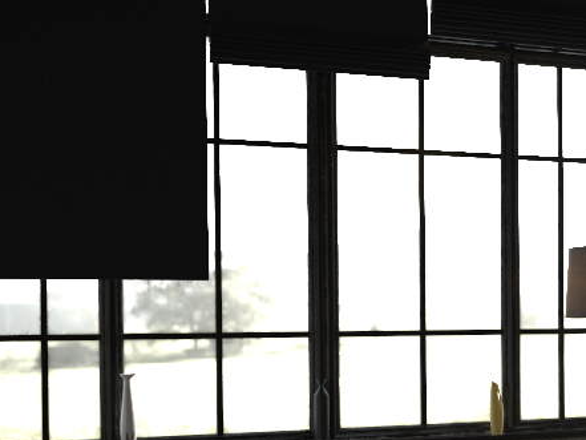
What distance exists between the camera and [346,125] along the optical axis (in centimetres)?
668

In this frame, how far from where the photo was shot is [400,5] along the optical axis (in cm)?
674

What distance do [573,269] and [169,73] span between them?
7.75 feet

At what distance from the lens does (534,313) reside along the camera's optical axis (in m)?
6.93

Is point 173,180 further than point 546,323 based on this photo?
No

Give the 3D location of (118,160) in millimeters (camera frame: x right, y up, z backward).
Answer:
(-878, 296, -6208)

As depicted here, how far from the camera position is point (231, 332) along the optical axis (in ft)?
20.9

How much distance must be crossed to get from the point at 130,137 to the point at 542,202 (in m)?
2.46

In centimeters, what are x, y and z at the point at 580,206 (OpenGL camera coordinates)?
(174, 9, -708)

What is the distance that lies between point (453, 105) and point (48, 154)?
7.56 ft

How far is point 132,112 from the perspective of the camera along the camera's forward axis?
6248 millimetres

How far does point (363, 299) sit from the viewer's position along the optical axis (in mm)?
6618

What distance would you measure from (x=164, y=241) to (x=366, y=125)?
1339 millimetres

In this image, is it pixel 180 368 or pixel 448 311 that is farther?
pixel 448 311

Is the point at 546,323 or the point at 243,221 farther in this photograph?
the point at 546,323

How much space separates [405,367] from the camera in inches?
262

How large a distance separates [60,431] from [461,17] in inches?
125

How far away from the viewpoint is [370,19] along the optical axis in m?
6.68

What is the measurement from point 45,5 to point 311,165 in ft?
5.16

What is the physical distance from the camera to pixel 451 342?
675 centimetres

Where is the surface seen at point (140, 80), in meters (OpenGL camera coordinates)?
(-0.77, 0.70, -6.27)
